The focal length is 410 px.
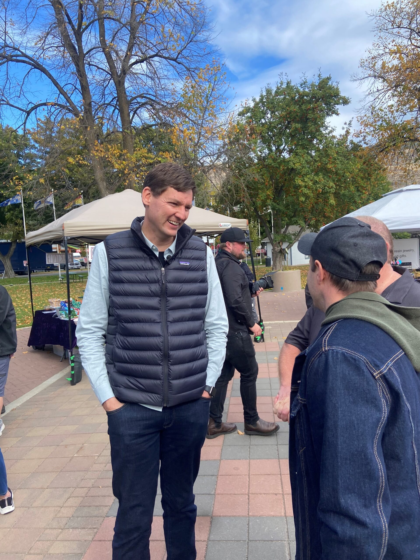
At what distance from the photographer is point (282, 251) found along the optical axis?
84.7 feet

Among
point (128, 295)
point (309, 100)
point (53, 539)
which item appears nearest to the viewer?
point (128, 295)

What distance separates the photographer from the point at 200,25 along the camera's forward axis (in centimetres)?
1350

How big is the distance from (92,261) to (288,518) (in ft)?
6.81

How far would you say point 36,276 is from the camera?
36.0 metres

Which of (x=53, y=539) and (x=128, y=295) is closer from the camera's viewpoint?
(x=128, y=295)

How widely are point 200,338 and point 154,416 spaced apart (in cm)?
41

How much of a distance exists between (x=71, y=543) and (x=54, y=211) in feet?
61.0

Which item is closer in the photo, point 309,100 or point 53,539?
point 53,539

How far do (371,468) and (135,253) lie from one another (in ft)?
4.33

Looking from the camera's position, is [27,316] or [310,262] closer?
[310,262]

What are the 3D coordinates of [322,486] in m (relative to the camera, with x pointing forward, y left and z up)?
(1.00, -0.27, -0.50)

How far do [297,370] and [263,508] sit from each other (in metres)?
2.02

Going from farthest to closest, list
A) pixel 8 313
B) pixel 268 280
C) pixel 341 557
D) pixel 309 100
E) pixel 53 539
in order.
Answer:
pixel 309 100 → pixel 268 280 → pixel 8 313 → pixel 53 539 → pixel 341 557

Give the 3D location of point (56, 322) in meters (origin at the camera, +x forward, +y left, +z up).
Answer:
(7.27, 2.70, -0.74)

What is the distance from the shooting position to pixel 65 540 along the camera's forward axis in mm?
2613

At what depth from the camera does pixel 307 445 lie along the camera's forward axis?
1.17m

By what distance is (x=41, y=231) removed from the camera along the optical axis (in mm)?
7637

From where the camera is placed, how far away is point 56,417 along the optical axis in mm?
4762

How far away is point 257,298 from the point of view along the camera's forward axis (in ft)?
22.5

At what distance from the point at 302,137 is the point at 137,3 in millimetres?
12515

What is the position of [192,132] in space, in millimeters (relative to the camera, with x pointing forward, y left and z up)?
(12867, 544, 4619)

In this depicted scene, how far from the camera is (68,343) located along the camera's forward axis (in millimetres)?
6957
